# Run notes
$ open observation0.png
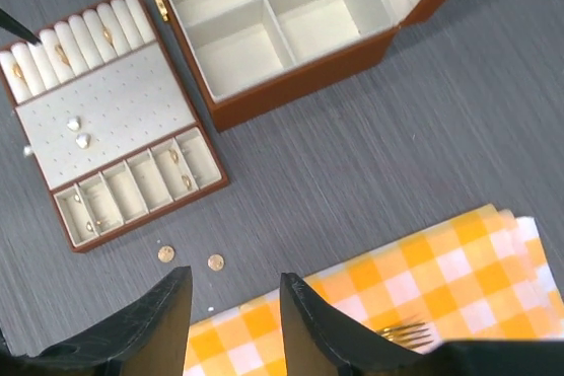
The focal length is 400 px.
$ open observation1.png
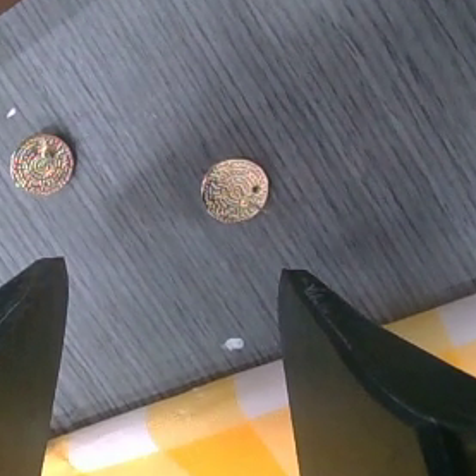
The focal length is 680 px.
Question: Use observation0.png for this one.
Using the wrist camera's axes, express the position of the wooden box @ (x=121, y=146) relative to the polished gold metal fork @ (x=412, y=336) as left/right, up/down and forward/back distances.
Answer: 26.4 centimetres left, 17.2 centimetres up, 0.7 centimetres forward

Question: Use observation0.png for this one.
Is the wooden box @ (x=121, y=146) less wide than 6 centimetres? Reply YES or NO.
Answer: NO

